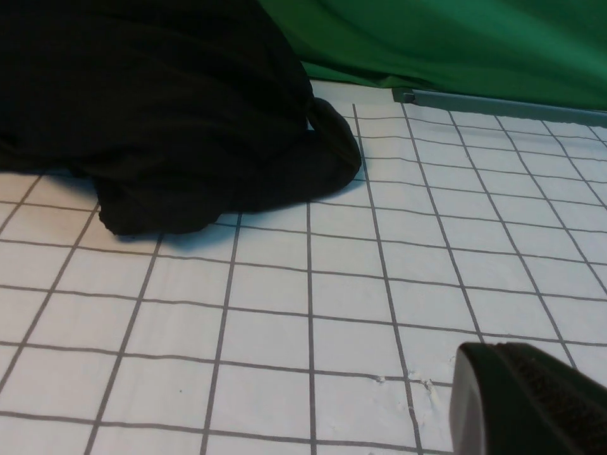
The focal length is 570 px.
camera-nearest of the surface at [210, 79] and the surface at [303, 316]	surface at [303, 316]
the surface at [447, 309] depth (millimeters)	319
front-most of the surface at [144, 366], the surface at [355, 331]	surface at [144, 366]
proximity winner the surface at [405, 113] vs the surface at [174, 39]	surface at [174, 39]
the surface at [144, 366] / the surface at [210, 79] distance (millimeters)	182
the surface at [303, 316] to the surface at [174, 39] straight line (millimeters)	187
